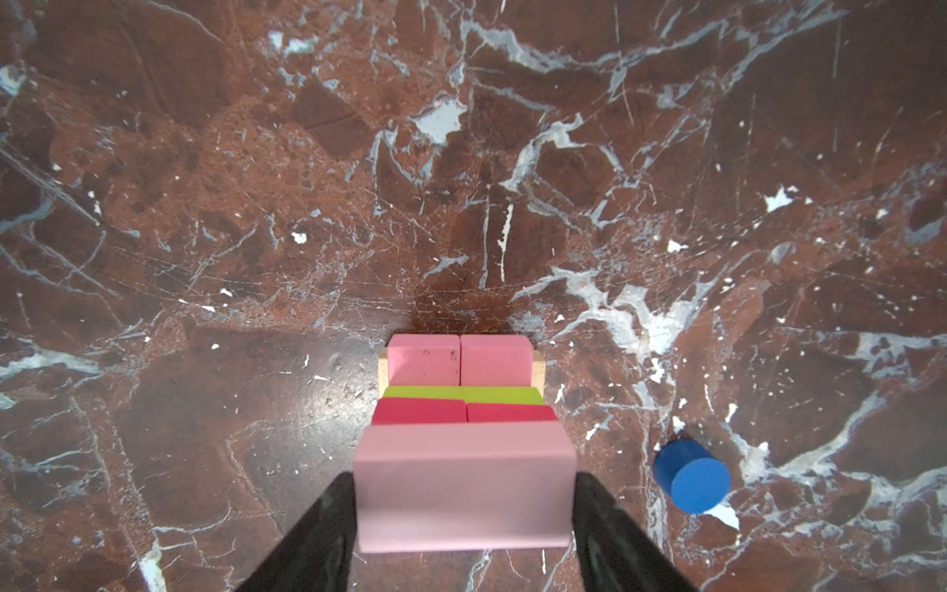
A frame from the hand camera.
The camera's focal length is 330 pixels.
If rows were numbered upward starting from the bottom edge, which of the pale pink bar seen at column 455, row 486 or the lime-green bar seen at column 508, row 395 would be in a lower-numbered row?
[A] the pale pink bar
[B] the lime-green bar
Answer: A
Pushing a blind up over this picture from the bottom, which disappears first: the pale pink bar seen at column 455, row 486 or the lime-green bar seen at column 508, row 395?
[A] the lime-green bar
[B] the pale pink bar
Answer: B
